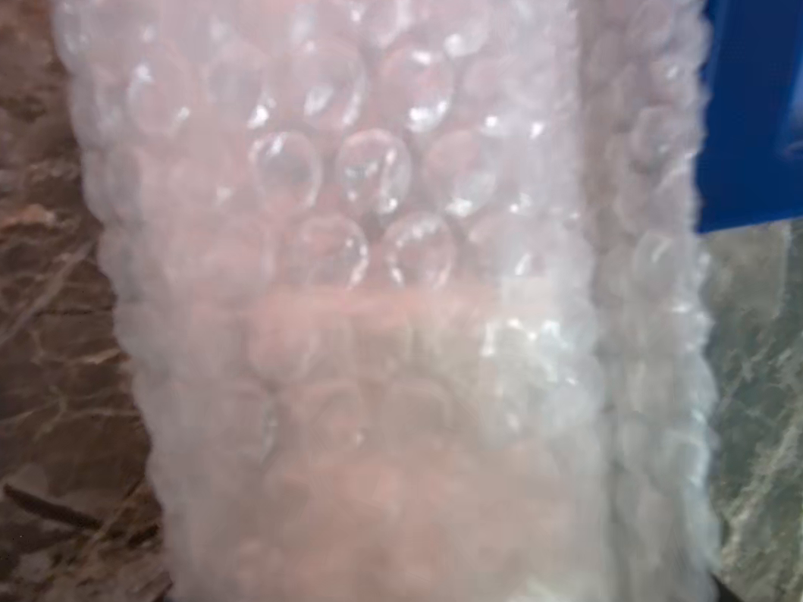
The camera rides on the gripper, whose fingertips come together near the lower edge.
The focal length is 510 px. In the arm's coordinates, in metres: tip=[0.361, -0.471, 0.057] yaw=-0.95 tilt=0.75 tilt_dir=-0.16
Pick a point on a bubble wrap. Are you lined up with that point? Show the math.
Bubble wrap: pixel (381, 44)
Where the gripper would land if lowered straight down: (365, 513)
Error right in the image ≈ -0.025 m, after correcting for the viewing angle (in raw pixels, the point is right of the landing spot)
Error up in the image ≈ 0.077 m
Image right, in the arm's axes = (cos(yaw), sin(yaw)) = (cos(-0.95), sin(-0.95)) = (0.582, -0.813)
Image up, in the arm's axes = (-sin(yaw), cos(yaw)) = (0.813, 0.582)
Move = error right · image right + error up · image up = -0.025 · (0.582, -0.813) + 0.077 · (0.813, 0.582) = (0.048, 0.065) m
New position = tip + move = (0.361, -0.471) + (0.048, 0.065) = (0.409, -0.406) m
Distance to move = √(0.048² + 0.065²) = 0.081 m
Lined up (within 0.02 m)? 0.081 ≥ 0.02, so no
